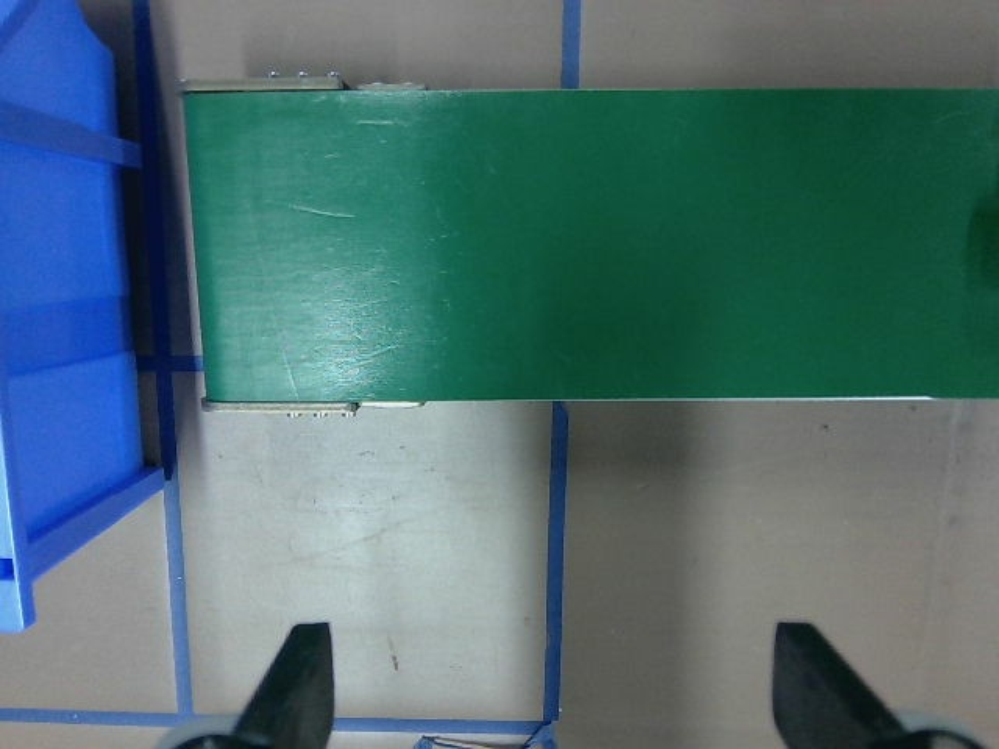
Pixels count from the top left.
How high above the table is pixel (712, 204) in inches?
It's 2.8 inches up.
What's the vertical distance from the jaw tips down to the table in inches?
The tips are 11.0 inches up.
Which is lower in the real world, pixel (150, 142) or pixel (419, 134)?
Pixel (150, 142) is lower.
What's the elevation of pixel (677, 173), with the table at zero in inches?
Its height is 2.8 inches.
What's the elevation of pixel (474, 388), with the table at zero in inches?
Its height is 2.8 inches.
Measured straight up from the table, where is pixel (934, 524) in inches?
It's 0.0 inches up.
